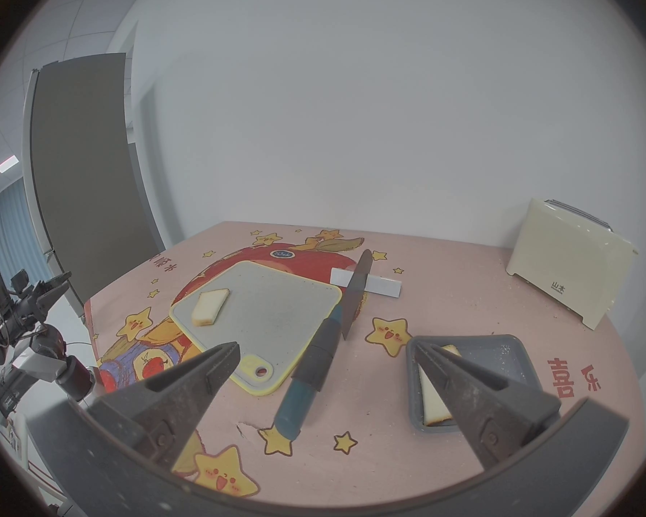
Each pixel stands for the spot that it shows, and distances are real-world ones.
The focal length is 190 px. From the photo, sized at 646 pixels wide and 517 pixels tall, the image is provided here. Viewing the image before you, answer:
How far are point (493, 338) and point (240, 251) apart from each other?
1.748 ft

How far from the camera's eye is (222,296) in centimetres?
29.6

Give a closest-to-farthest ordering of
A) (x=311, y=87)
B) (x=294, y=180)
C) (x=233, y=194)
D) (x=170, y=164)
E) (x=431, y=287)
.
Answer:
(x=431, y=287), (x=311, y=87), (x=294, y=180), (x=233, y=194), (x=170, y=164)

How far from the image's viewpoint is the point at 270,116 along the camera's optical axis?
1.494ft

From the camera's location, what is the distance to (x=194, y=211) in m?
0.80

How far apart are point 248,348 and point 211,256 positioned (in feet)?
1.12

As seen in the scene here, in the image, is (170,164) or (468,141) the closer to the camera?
(468,141)

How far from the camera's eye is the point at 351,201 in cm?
49.2

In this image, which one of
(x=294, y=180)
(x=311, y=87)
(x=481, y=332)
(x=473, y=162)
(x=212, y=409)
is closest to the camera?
(x=212, y=409)

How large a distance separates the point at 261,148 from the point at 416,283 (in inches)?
22.30

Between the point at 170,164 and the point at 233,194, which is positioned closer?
the point at 233,194

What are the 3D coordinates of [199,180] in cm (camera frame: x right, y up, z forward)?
(-53.5, 33.6, 69.1)

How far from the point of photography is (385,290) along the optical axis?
0.28 m

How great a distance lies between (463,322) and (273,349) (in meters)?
0.26

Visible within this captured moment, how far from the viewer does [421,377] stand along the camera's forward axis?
0.16 metres

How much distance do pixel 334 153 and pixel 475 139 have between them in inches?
13.51

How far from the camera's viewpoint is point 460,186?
361mm

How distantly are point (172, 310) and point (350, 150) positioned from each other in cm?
51.9

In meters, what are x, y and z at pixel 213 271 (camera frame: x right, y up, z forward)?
(-0.250, -0.030, 0.394)

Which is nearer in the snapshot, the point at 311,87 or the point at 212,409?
the point at 212,409

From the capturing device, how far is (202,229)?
2.748 ft

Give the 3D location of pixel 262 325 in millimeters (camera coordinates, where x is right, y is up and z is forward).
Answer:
(-84, -94, 249)

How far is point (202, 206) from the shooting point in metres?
0.76
